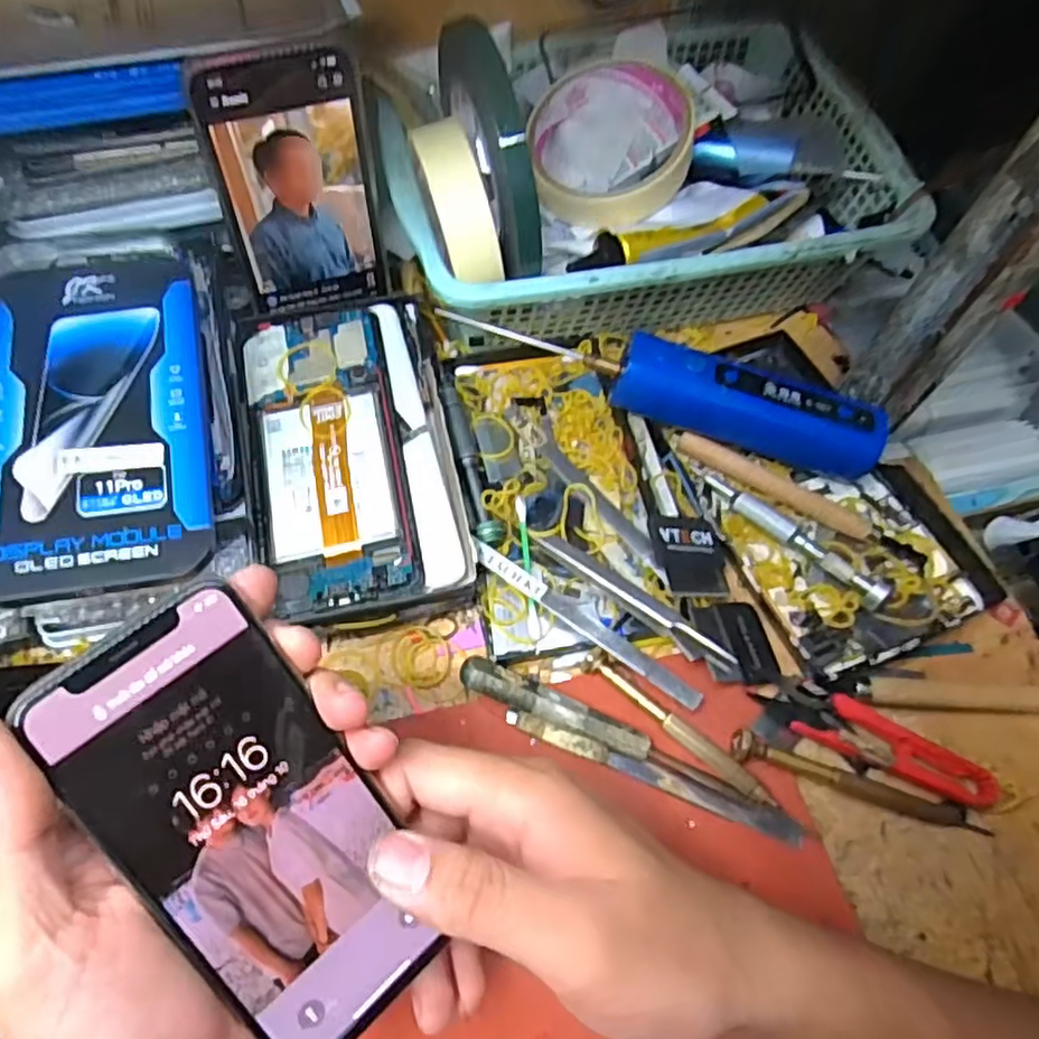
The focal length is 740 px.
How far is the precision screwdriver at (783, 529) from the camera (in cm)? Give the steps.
Opposite edges: (698, 473), (887, 600)
Real size across the view ≈ 11.1 cm
Size in the image = √((887 − 698)² + (600 − 473)²) = 228 px
Distance = focal length × real size ÷ size in the image = 740 × 11.1 ÷ 228 = 36.0 cm
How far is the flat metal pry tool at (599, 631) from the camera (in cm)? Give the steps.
Opposite edges: (474, 545), (699, 707)
Real size across the view ≈ 12.7 cm
Size in the image = √((699 − 474)² + (707 − 545)²) = 277 px
Distance = focal length × real size ÷ size in the image = 740 × 12.7 ÷ 277 = 33.9 cm
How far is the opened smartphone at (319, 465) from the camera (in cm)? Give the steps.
Opposite edges: (315, 313), (340, 608)
Real size across the view ≈ 14.3 cm
Size in the image = √((340 − 315)² + (608 − 313)²) = 296 px
Distance = focal length × real size ÷ size in the image = 740 × 14.3 ÷ 296 = 35.8 cm
